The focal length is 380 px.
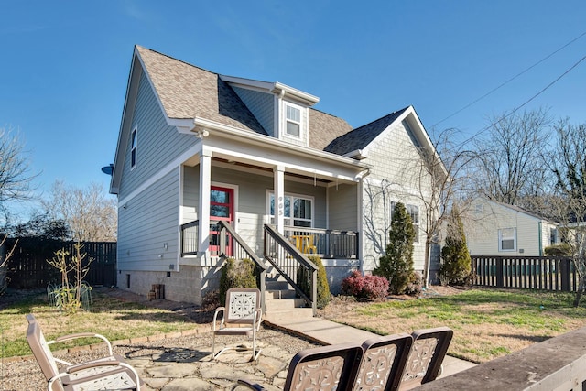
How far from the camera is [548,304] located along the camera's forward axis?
9.48 meters

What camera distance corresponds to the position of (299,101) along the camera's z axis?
39.1ft

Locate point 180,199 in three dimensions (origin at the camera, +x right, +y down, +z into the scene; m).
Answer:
(-2.94, 0.10, 9.90)

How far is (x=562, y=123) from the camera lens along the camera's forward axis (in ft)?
82.1

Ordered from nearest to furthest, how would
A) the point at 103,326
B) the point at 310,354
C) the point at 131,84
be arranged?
the point at 310,354 < the point at 103,326 < the point at 131,84

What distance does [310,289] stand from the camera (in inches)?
323

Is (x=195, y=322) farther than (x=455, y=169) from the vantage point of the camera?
No

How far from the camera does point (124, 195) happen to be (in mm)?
15617

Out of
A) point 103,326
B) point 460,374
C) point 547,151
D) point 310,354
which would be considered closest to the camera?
point 460,374

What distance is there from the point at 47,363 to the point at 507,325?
720 cm

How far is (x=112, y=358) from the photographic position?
11.4 ft

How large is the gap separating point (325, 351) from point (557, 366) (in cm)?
99

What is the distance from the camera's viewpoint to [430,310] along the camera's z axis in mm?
8461

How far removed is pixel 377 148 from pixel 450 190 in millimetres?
2787

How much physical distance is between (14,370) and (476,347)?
614cm

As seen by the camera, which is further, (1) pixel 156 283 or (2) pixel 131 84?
(2) pixel 131 84

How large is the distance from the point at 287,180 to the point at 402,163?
4328 millimetres

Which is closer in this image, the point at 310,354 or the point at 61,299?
the point at 310,354

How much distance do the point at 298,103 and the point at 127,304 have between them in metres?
7.61

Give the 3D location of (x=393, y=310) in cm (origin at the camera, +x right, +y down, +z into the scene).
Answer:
(226, 260, 850)

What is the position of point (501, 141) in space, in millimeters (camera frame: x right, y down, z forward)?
(16716, -4335, 30266)

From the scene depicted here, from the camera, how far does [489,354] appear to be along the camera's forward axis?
509cm

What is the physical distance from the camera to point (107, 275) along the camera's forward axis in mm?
16406
